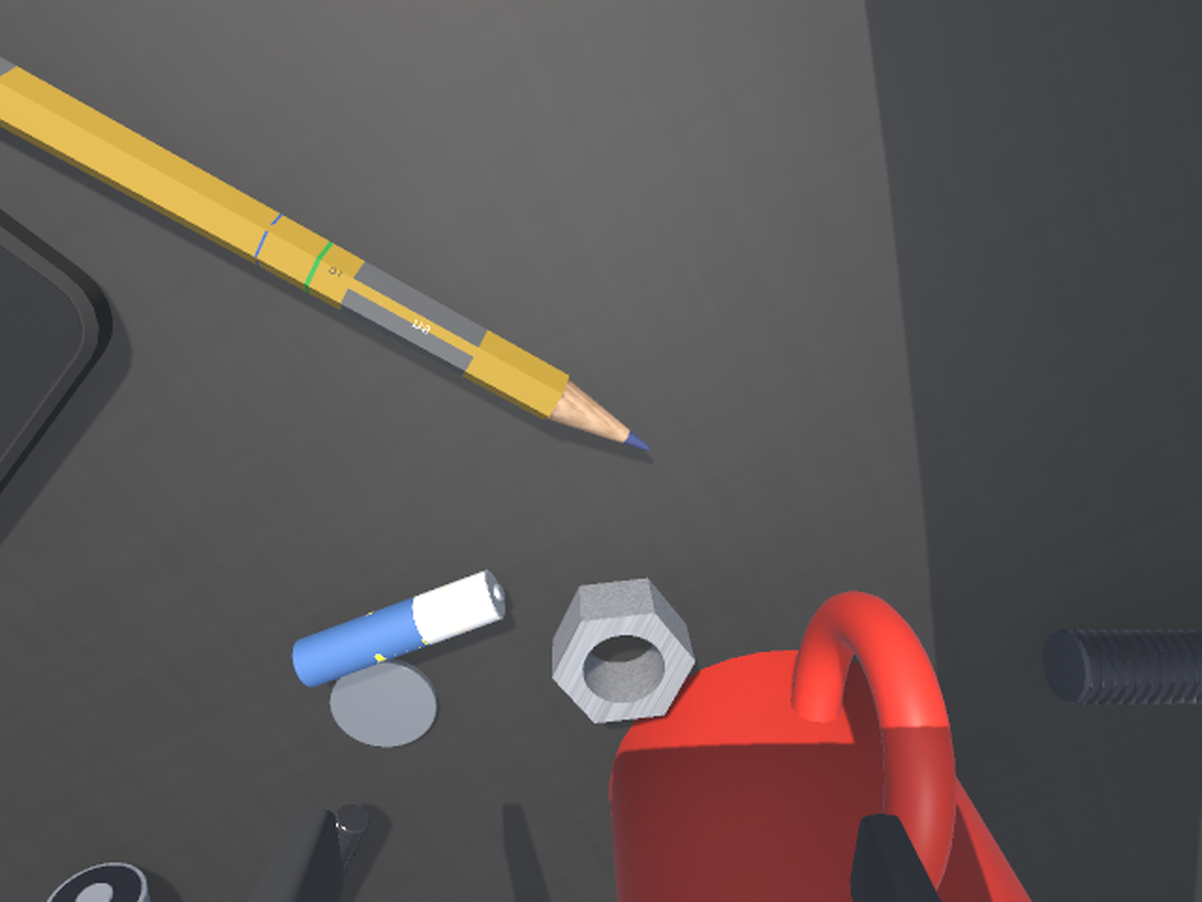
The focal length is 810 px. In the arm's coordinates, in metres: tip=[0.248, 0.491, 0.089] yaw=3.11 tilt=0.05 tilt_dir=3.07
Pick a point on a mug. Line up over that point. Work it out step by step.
Mug: pixel (799, 773)
Spot straight below the gripper: (582, 565)
Gap right in the image ≈ 0.040 m
Gap up in the image ≈ -0.024 m
Image right, in the arm's axes = (cos(yaw), sin(yaw)) = (cos(3.11), sin(3.11)) = (-1.000, 0.032)
Image up, in the arm's axes = (-sin(yaw), cos(yaw)) = (-0.032, -1.000)
Move = gap right × image right + gap up × image up = 0.040 × (-1.000, 0.032) + (-0.024) × (-0.032, -1.000) = (-0.039, 0.025) m
Target = tip + move = (0.248, 0.491) + (-0.039, 0.025) = (0.209, 0.516) m
Length of the move = √((-0.039)² + 0.025²) = 0.046 m
Lined up already (within 0.02 m)? 0.046 ≥ 0.02, so no
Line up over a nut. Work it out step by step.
Nut: pixel (626, 679)
Spot straight below the gripper: (582, 565)
Gap right in the image ≈ 0.010 m
Gap up in the image ≈ -0.026 m
Image right, in the arm's axes = (cos(yaw), sin(yaw)) = (cos(3.11), sin(3.11)) = (-1.000, 0.032)
Image up, in the arm's axes = (-sin(yaw), cos(yaw)) = (-0.032, -1.000)
Move = gap right × image right + gap up × image up = 0.010 × (-1.000, 0.032) + (-0.026) × (-0.032, -1.000) = (-0.009, 0.026) m
Target = tip + move = (0.248, 0.491) + (-0.009, 0.026) = (0.239, 0.517) m
Length of the move = √((-0.009)² + 0.026²) = 0.028 m
Lined up already (within 0.02 m)? 0.028 ≥ 0.02, so no
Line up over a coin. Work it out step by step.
Coin: pixel (384, 703)
Spot straight below the gripper: (582, 565)
Gap right in the image ≈ -0.044 m
Gap up in the image ≈ -0.033 m
Image right, in the arm's axes = (cos(yaw), sin(yaw)) = (cos(3.11), sin(3.11)) = (-1.000, 0.032)
Image up, in the arm's axes = (-sin(yaw), cos(yaw)) = (-0.032, -1.000)
Move = gap right × image right + gap up × image up = -0.044 × (-1.000, 0.032) + (-0.033) × (-0.032, -1.000) = (0.045, 0.032) m
Target = tip + move = (0.248, 0.491) + (0.045, 0.032) = (0.293, 0.523) m
Length of the move = √(0.045² + 0.032²) = 0.055 m
Lined up already (within 0.02 m)? 0.055 ≥ 0.02, so no
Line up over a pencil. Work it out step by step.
Pencil: pixel (293, 252)
Spot straight below the gripper: (582, 565)
Gap right in the image ≈ -0.048 m
Gap up in the image ≈ 0.067 m
Image right, in the arm's axes = (cos(yaw), sin(yaw)) = (cos(3.11), sin(3.11)) = (-1.000, 0.032)
Image up, in the arm's axes = (-sin(yaw), cos(yaw)) = (-0.032, -1.000)
Move = gap right × image right + gap up × image up = -0.048 × (-1.000, 0.032) + 0.067 × (-0.032, -1.000) = (0.046, -0.069) m
Target = tip + move = (0.248, 0.491) + (0.046, -0.069) = (0.294, 0.422) m
Length of the move = √(0.046² + (-0.069)²) = 0.083 m
Lined up already (within 0.02 m)? 0.083 ≥ 0.02, so no
